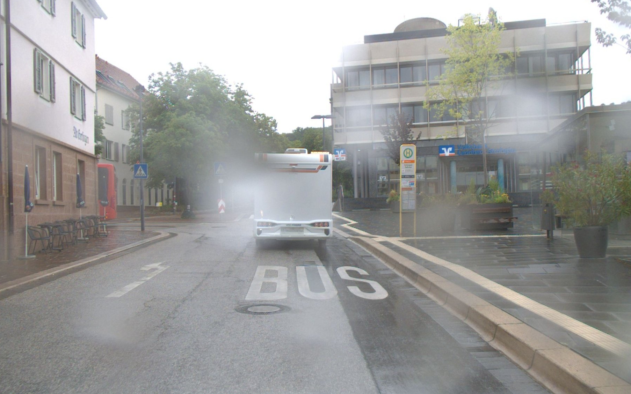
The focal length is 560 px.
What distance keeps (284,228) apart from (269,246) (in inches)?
24.6

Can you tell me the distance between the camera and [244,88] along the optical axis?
5877cm

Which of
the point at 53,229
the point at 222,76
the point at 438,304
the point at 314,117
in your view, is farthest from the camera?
the point at 222,76

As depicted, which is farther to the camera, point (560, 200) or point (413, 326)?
point (413, 326)

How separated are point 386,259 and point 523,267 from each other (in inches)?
158

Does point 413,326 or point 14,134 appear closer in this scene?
point 14,134

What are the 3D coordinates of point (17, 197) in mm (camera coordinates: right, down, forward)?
(-7625, 18, 14426)

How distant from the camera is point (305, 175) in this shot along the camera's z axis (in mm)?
15661

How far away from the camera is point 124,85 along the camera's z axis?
5586 cm

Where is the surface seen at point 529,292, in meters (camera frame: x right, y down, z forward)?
(2.97, 1.26, 7.85)

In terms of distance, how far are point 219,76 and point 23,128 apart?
42.5m

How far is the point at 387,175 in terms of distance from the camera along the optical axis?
4699cm

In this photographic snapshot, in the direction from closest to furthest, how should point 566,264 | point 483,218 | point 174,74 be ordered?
point 566,264
point 483,218
point 174,74

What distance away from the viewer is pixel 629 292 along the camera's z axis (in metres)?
7.73

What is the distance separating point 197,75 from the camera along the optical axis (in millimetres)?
51980

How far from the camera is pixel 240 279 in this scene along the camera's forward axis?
34.3ft

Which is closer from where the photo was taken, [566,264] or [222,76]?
[566,264]

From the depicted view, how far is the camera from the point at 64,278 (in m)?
10.4

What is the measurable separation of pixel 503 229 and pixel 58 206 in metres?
14.6

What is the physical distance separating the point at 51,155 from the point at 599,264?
14.9 metres

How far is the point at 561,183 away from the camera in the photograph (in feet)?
35.0

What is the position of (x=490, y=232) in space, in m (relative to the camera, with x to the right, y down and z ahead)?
(6.03, 1.18, 19.46)

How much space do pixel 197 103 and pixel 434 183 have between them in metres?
21.0
